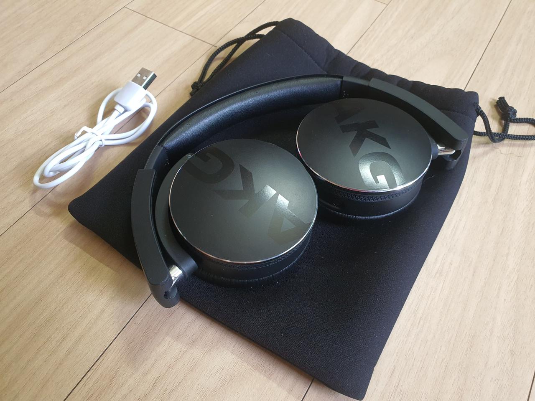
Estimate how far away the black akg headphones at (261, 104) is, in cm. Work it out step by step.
Opposite edges: (149, 285), (456, 122)
Actual span ≈ 21.4 cm
Apparent span = sqrt((456 - 149)^2 + (285 - 122)^2) = 348 px
Focal length ≈ 400 px
Depth = focal length * actual span / apparent span = 400 * 21.4 / 348 = 24.6 cm
